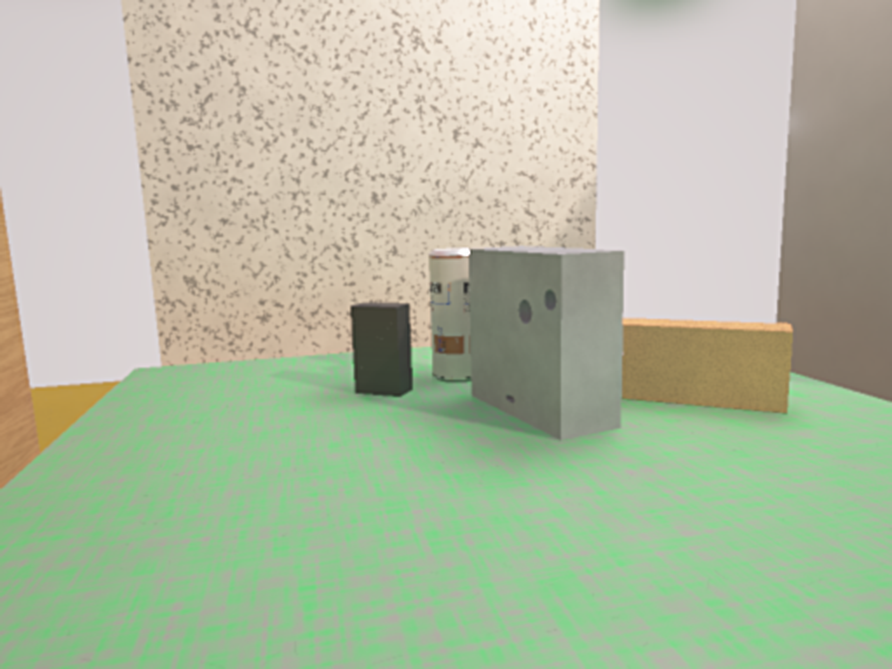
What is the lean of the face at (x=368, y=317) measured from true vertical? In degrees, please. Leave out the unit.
0

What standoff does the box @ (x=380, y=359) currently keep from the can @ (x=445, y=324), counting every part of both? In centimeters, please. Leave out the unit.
3.8

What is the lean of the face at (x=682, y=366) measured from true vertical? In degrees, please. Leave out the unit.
0

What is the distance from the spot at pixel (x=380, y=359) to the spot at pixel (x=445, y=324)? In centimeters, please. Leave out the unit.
7.8

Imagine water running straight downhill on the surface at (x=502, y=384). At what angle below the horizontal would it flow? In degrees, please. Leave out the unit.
90

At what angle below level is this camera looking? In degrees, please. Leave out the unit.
10

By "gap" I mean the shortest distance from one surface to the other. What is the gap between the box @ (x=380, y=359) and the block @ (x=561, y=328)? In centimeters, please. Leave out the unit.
6.2

